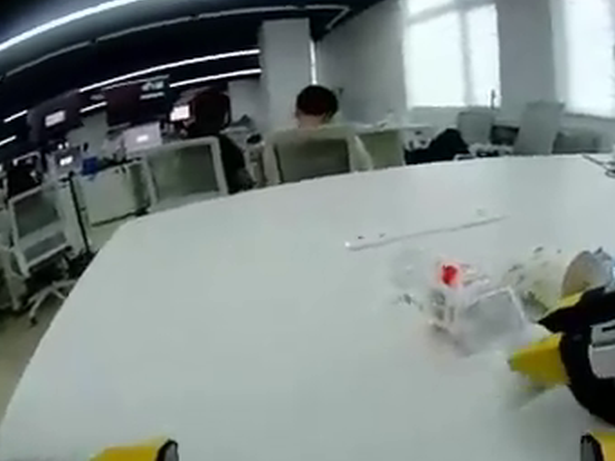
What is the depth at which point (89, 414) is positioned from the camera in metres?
0.263

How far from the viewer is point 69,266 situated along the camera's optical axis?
2.805 metres

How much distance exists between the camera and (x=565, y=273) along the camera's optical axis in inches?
10.33

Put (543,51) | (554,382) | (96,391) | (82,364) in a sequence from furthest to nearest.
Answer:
(543,51), (82,364), (96,391), (554,382)

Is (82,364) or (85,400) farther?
(82,364)

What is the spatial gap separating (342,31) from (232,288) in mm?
6473

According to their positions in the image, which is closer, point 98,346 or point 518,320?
point 518,320

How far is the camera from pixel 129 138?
309.1 centimetres

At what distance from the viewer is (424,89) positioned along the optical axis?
4241 mm

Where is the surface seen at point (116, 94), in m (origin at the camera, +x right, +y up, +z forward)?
(-1.683, 1.206, 2.893)

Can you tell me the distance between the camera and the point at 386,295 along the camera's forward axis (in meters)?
0.395

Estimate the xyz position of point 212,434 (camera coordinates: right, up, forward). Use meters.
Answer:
(-0.072, -0.139, 0.236)

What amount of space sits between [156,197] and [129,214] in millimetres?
3070

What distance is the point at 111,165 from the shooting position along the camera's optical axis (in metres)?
4.635

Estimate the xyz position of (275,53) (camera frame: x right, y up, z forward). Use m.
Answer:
(-0.585, 2.838, 5.670)

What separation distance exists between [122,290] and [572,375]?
0.553 meters

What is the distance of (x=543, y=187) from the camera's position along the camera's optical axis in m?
0.791

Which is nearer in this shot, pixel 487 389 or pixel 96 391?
pixel 487 389

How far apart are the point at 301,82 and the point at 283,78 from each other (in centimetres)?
30.4

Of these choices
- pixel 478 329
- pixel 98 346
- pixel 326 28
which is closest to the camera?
pixel 478 329

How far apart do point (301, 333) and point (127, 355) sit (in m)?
0.185

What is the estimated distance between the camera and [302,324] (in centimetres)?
36.1

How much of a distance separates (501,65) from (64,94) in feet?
12.750
